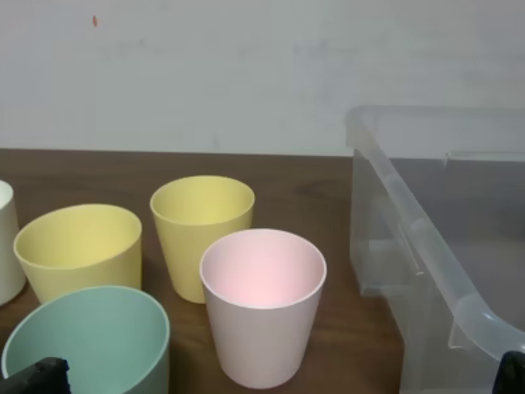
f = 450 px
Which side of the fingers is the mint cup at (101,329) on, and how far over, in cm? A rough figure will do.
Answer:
Left 10 cm.
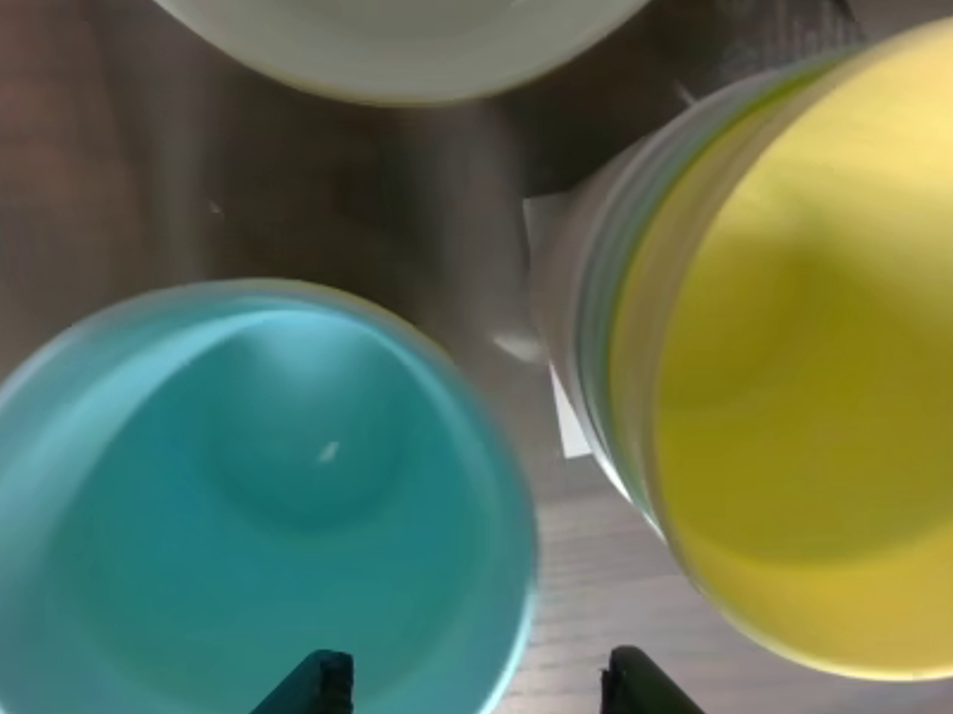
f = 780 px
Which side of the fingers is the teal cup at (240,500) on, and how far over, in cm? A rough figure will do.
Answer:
Left 5 cm.
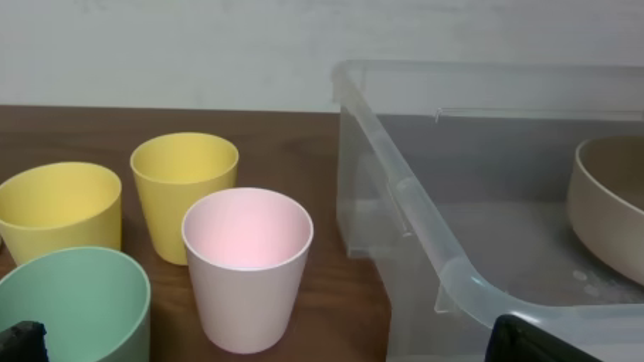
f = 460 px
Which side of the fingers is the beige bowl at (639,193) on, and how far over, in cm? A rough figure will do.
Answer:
Right 32 cm.
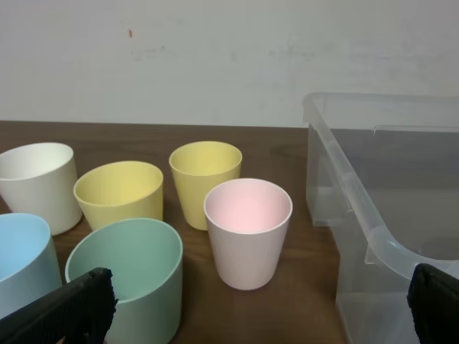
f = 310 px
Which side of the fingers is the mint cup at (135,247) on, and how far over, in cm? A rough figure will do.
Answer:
Left 10 cm.
